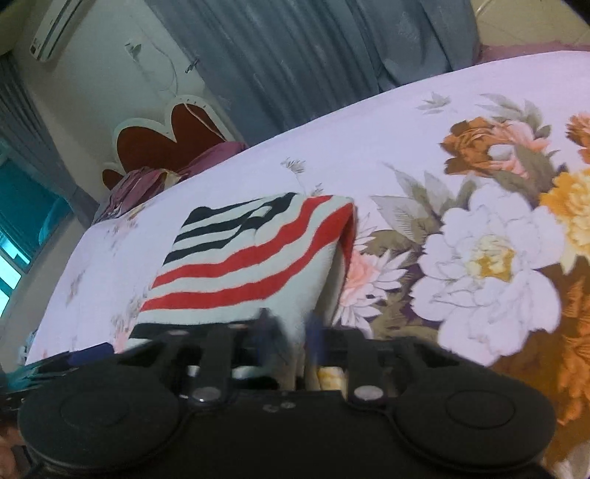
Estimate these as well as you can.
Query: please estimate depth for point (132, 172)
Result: 61.6 in
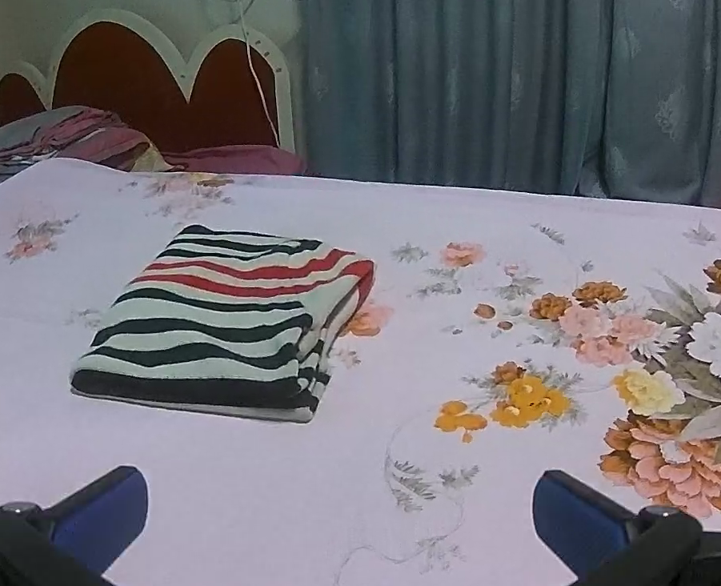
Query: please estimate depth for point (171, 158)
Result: 77.8 in
